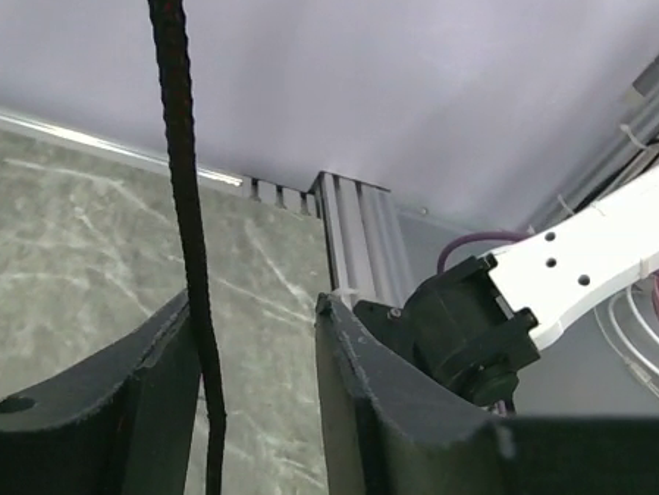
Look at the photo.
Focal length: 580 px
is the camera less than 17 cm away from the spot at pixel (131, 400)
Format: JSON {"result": true}
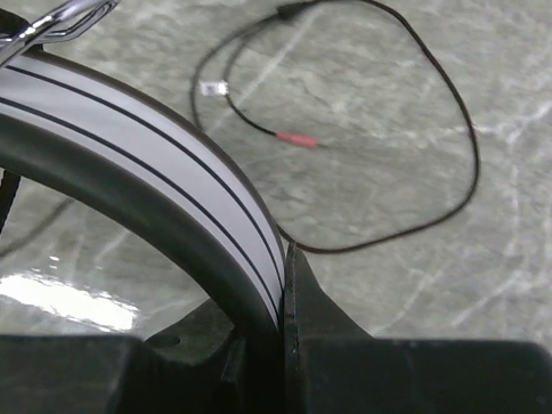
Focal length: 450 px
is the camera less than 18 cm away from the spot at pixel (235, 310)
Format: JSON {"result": true}
